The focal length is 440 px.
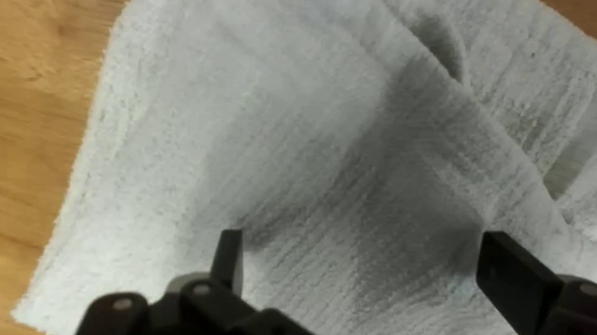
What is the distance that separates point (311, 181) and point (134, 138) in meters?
0.067

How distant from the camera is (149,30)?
15.4 cm

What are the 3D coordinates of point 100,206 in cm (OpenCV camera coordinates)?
(-7.7, 1.5, 16.8)

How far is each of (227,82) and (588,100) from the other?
13.3cm

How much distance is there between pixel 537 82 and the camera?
0.557 ft

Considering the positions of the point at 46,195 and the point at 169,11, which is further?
the point at 46,195

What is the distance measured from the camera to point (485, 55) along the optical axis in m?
0.167

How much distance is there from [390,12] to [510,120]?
6.4cm

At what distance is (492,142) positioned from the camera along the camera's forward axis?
0.521 feet

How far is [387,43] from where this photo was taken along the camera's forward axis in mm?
151

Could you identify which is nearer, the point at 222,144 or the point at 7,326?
the point at 222,144

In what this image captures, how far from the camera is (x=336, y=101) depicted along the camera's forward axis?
0.504 feet

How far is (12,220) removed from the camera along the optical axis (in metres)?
0.181

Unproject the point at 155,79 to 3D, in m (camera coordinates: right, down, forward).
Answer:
(-0.051, -0.032, 0.157)

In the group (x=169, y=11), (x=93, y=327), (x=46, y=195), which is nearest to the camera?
(x=93, y=327)

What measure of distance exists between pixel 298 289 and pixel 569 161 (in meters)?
0.116

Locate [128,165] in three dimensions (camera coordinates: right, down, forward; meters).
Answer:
(-0.064, -0.001, 0.163)

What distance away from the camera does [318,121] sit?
0.155m

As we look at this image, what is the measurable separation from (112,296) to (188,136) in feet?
0.225

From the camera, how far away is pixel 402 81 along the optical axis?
153 mm

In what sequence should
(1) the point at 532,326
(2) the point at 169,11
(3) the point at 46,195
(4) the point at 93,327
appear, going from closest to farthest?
(4) the point at 93,327 → (1) the point at 532,326 → (2) the point at 169,11 → (3) the point at 46,195

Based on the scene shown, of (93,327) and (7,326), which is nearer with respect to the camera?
(93,327)

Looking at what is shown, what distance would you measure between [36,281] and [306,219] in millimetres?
120
